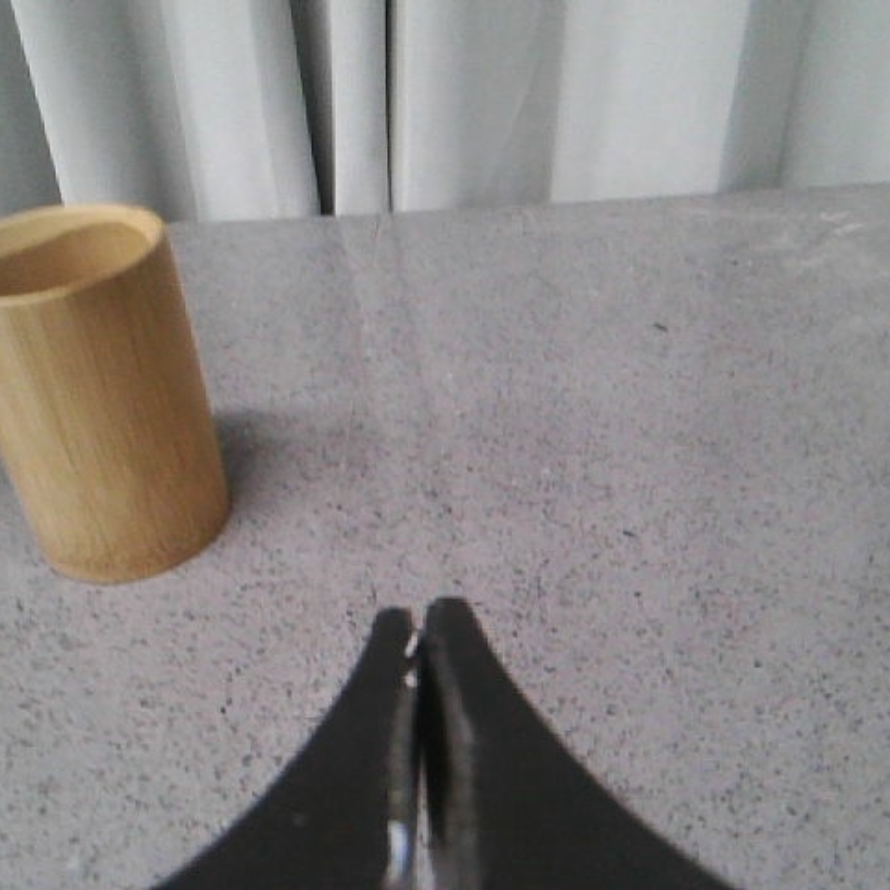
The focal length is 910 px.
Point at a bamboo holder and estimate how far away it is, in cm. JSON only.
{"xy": [62, 301], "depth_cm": 29.4}
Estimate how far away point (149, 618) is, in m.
0.347
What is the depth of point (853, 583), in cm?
34.1
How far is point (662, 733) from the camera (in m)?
0.293
